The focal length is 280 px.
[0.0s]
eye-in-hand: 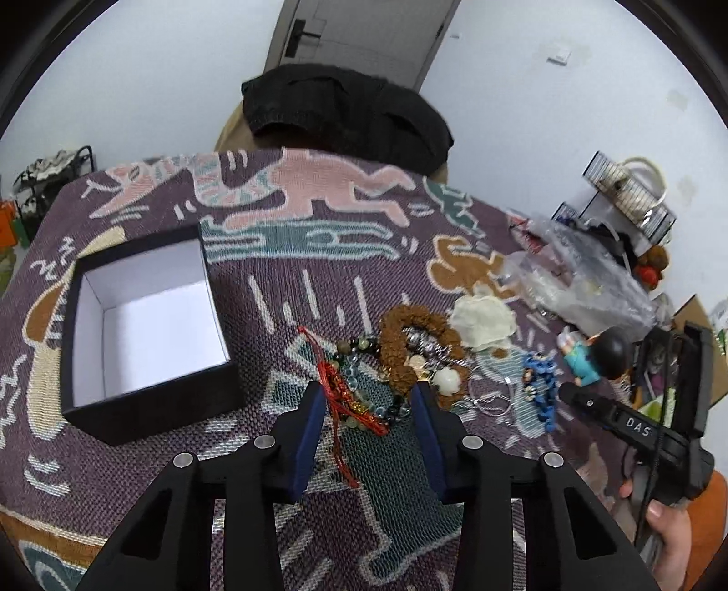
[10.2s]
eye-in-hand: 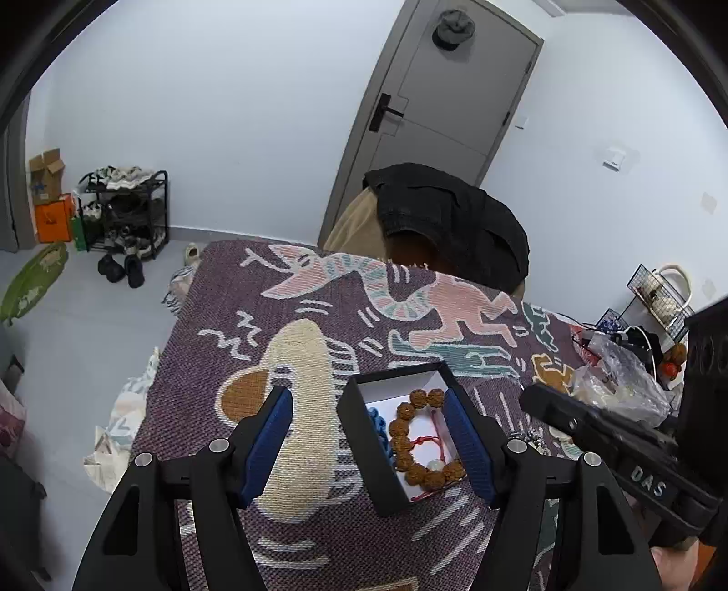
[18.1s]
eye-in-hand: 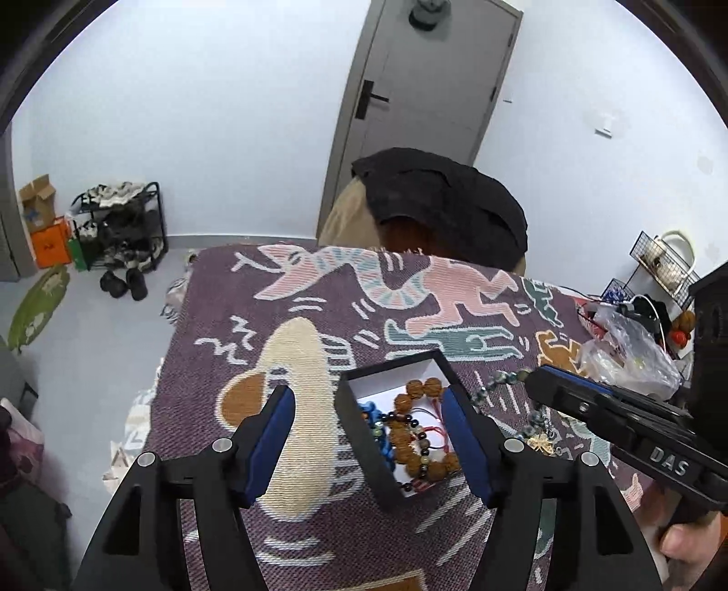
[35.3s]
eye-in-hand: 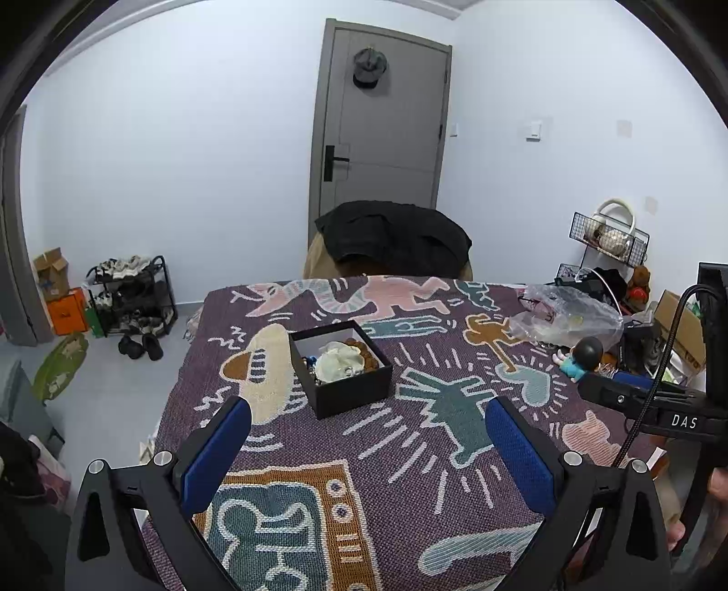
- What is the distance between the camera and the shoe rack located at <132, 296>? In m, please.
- 1.376 metres
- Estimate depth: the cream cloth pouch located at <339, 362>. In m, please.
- 0.365 metres
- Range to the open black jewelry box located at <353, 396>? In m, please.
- 0.338 metres
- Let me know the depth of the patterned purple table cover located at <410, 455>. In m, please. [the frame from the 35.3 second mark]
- 0.297 metres
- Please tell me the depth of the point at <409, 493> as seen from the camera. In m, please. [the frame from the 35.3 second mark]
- 0.252 metres
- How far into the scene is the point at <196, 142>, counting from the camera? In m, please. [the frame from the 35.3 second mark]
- 1.219 metres
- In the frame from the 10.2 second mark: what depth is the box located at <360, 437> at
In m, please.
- 0.215 metres
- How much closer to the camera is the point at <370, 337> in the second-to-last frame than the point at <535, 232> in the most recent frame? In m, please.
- 0.711 metres
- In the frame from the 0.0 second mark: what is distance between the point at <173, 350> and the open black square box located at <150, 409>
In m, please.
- 0.066 metres
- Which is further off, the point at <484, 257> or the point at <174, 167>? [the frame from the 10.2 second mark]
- the point at <174, 167>
